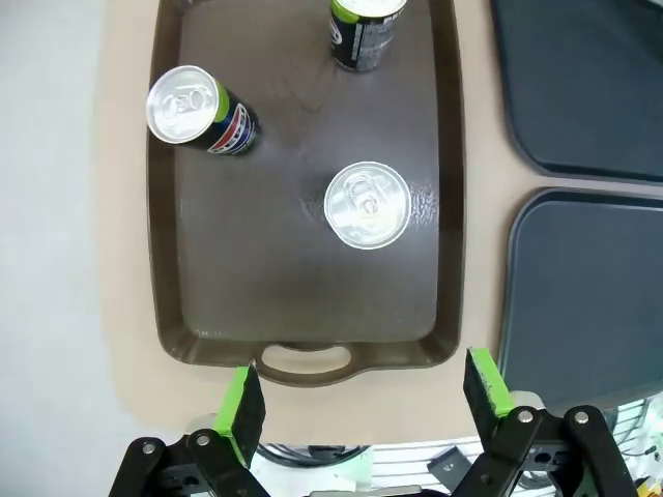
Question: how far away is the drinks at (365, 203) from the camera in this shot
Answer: 215 mm

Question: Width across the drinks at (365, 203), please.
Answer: 52 mm

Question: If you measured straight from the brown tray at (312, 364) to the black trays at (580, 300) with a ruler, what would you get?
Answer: 297 mm

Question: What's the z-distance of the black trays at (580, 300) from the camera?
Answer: 351 mm

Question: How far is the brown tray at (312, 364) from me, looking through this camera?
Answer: 352 mm

